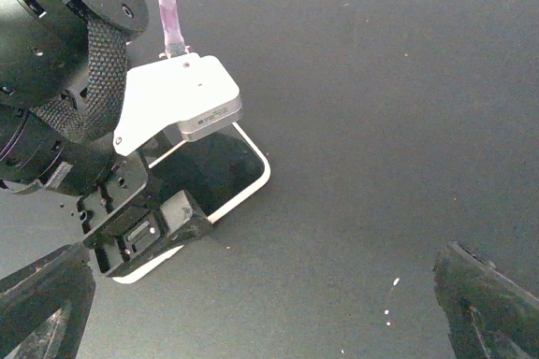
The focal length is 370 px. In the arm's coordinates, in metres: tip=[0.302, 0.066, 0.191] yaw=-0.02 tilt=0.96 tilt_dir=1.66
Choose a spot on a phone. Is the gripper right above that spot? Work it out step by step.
Phone: at (221, 167)
Going straight down, the gripper lands at: (303, 309)
Error right in the image: about -0.063 m
Error up in the image: about 0.110 m
Image right, in the arm's axes = (cos(yaw), sin(yaw)) = (cos(-0.02), sin(-0.02)) = (1.000, -0.020)
Image up, in the arm's axes = (-sin(yaw), cos(yaw)) = (0.020, 1.000)
Move = error right * image right + error up * image up = -0.063 * (1.000, -0.020) + 0.110 * (0.020, 1.000) = (-0.061, 0.111) m
Target = tip + move = (0.302, 0.066) + (-0.061, 0.111) = (0.241, 0.177) m
Distance to move = sqrt((-0.061)^2 + 0.111^2) = 0.127 m
Lined up (within 0.02 m)? 0.127 >= 0.02, so no
